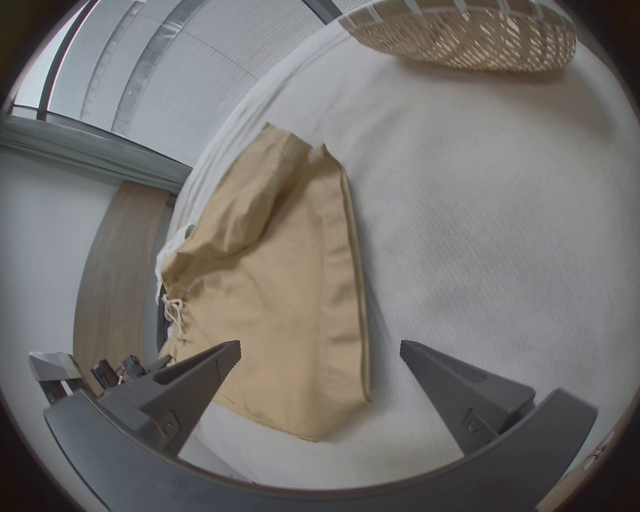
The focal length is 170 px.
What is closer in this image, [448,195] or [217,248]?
[448,195]

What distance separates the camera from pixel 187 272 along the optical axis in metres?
0.285

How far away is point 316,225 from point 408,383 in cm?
13.3

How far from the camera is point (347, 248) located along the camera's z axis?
11.3cm

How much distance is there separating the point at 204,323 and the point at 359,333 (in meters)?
0.245

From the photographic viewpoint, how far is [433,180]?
0.090m

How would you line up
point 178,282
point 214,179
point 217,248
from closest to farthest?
point 217,248
point 178,282
point 214,179

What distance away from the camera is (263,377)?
0.488 ft

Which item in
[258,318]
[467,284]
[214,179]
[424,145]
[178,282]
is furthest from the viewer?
[214,179]

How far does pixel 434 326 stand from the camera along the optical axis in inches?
3.14

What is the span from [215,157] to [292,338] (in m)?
0.640

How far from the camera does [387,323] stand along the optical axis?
9.6 centimetres

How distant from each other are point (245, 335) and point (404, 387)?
0.546 feet

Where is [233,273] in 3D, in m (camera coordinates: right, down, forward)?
(-0.116, 0.023, 0.219)

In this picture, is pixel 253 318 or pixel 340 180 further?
pixel 253 318

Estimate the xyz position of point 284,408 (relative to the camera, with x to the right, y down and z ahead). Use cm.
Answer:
(-3.2, 13.8, 12.3)

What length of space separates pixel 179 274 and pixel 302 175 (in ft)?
1.048

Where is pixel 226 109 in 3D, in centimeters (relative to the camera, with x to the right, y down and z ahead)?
(-59.6, -94.5, 81.5)

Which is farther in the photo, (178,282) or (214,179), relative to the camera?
(214,179)

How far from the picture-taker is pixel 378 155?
0.119 metres

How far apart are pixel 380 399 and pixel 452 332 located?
61 millimetres

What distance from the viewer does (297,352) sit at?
0.438ft

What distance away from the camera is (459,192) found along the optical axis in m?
0.079
